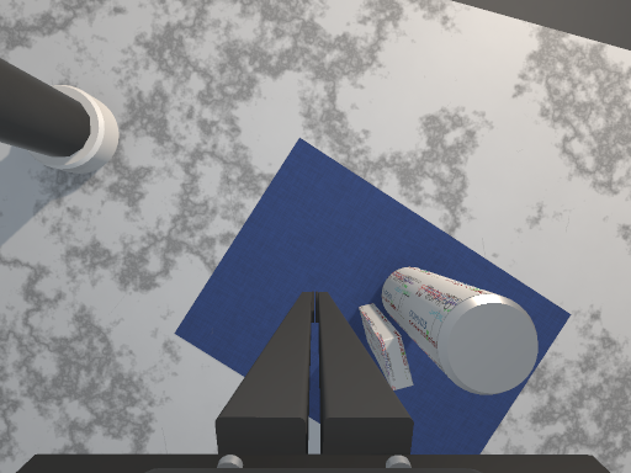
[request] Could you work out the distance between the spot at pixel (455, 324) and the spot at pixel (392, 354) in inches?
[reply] 2.4 inches
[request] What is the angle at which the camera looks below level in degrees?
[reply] 89°
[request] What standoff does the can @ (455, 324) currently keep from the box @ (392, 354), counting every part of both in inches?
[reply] 0.4 inches
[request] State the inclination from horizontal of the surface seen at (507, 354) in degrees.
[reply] 0°
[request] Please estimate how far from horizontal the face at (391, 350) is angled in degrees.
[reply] 1°
